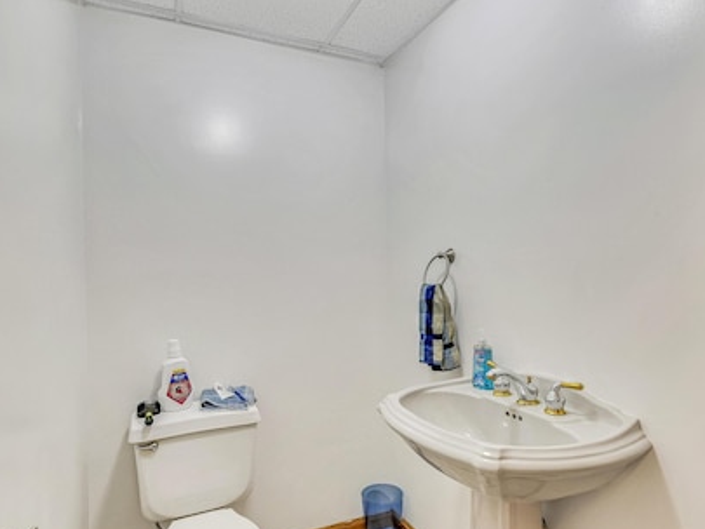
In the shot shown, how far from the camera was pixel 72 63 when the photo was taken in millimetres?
1570

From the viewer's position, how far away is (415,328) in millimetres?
1987

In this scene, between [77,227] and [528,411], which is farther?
[77,227]

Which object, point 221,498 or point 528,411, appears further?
point 221,498

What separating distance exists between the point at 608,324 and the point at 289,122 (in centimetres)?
154

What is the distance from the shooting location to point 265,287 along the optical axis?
2.01 meters

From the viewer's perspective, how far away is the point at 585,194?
49.0 inches

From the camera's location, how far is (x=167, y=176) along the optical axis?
186 centimetres

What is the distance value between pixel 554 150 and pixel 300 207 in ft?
3.67

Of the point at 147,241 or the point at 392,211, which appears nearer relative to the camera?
the point at 147,241

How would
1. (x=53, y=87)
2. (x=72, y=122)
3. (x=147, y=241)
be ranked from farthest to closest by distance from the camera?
(x=147, y=241), (x=72, y=122), (x=53, y=87)

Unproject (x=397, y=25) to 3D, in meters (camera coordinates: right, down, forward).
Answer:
(0.20, -1.01, 1.94)

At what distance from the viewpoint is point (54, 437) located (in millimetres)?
1185

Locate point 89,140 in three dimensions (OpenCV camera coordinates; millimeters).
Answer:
(-1003, -471, 1750)

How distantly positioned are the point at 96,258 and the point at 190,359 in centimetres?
54

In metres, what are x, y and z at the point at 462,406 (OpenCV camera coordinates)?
(0.37, 0.48, 1.49)

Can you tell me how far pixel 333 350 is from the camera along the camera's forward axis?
213 centimetres

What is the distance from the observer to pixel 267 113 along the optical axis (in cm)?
202

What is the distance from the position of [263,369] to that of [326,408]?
1.20 feet

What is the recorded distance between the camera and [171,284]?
185 cm

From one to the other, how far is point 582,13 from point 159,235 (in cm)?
164

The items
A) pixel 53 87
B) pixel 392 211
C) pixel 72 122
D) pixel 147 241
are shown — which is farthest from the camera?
pixel 392 211

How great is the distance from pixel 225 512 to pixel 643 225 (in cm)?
163
